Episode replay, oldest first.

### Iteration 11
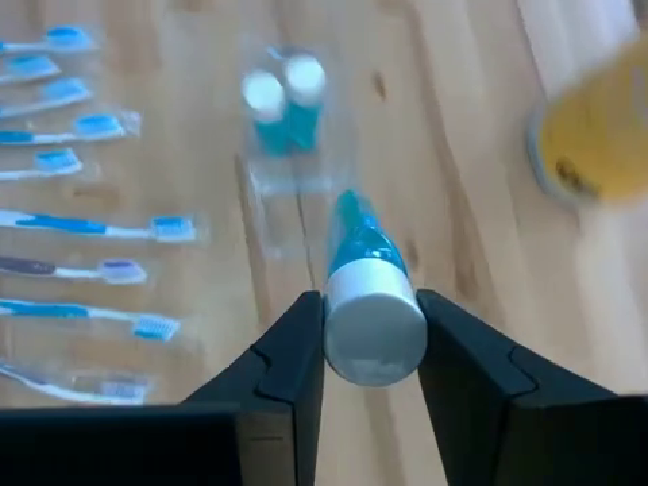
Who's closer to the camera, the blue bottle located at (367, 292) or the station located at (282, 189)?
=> the blue bottle
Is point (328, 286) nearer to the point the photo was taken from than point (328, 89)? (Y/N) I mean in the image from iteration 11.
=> Y

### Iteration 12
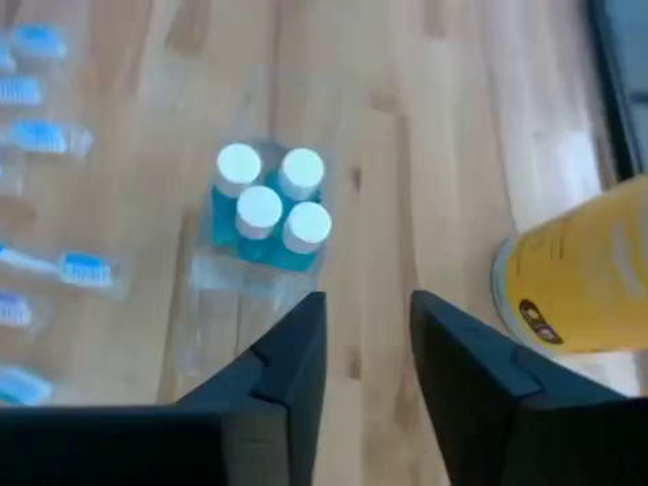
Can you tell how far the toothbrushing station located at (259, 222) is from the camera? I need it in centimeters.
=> 23.0 cm
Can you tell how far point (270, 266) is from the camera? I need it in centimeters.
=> 31.3 cm
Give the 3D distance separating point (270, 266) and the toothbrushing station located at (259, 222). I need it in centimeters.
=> 8.7 cm
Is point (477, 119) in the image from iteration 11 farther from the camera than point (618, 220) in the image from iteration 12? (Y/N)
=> Y
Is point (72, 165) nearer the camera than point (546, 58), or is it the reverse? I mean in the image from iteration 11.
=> point (72, 165)
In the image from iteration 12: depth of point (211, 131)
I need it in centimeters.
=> 32.9 cm
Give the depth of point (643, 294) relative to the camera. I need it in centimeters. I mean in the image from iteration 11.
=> 37.5 cm
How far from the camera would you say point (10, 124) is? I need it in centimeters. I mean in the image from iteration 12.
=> 28.7 cm
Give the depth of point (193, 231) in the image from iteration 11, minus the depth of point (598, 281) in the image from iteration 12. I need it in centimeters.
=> 7.2 cm
